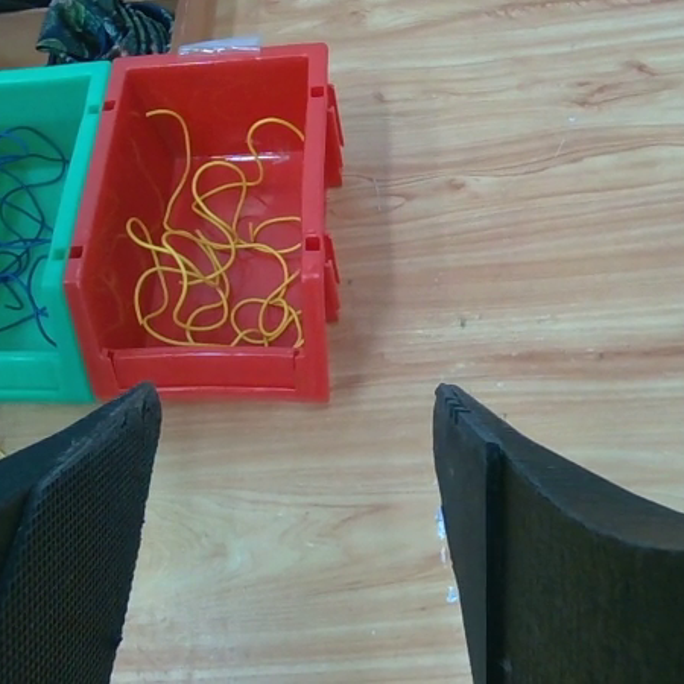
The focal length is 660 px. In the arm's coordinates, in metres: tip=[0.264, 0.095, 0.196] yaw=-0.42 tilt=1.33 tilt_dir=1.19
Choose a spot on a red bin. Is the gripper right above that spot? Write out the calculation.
Red bin: pixel (184, 303)
Where the gripper would land: (371, 526)
Gap right in the picture ≈ -0.102 m
Gap up in the picture ≈ 0.124 m
Picture right, in the arm's axes = (cos(yaw), sin(yaw)) = (cos(-0.42), sin(-0.42)) = (0.913, -0.408)
Picture up, in the arm's axes = (-sin(yaw), cos(yaw)) = (0.408, 0.913)
Move = gap right × picture right + gap up × picture up = -0.102 × (0.913, -0.408) + 0.124 × (0.408, 0.913) = (-0.043, 0.155) m
Target = tip + move = (0.264, 0.095) + (-0.043, 0.155) = (0.221, 0.250) m
Distance to move = √((-0.043)² + 0.155²) = 0.161 m
Lined up (within 0.02 m)? 0.161 ≥ 0.02, so no
